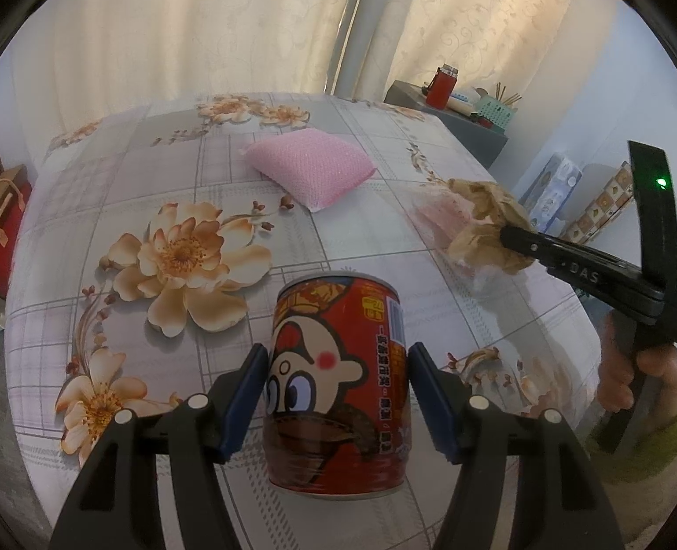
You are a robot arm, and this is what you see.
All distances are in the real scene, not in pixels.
Query: Please give distance of pixel (x=119, y=327) from pixel (x=111, y=319). Answer in a sentence.
Result: From pixel (x=119, y=327) to pixel (x=111, y=319) it is 1.0 centimeters.
Query: Depth of pixel (x=119, y=327) from the viewer? Answer in a sentence.
Result: Measured from the camera, pixel (x=119, y=327) is 12.7 centimeters away.
Query: Estimate how far from the lens pixel (x=402, y=113) is. Answer in a sentence.
Result: The image puts pixel (x=402, y=113) at a depth of 42.1 centimeters.
Query: Where along the depth axis is pixel (x=344, y=253), counting from the camera? Answer in a sentence.
Result: Along the camera's viewing axis, pixel (x=344, y=253) is 20.5 centimeters out.
Query: From the camera, how far is pixel (x=217, y=234)? Answer in a sentence.
Result: The distance between the lens and pixel (x=217, y=234) is 18.5 centimeters.
